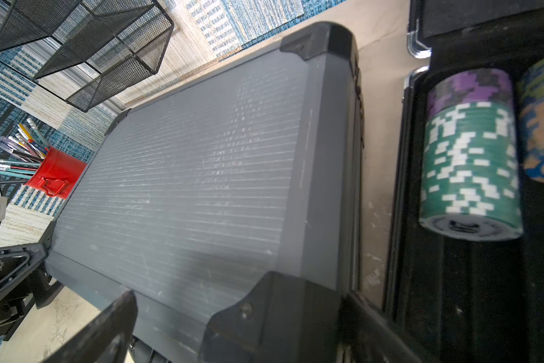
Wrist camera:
> How far is the black corner cap at (324, 37) from the end effector fingertips?
a. 90 mm b. 30 mm c. 156 mm d. 52 mm
c. 156 mm
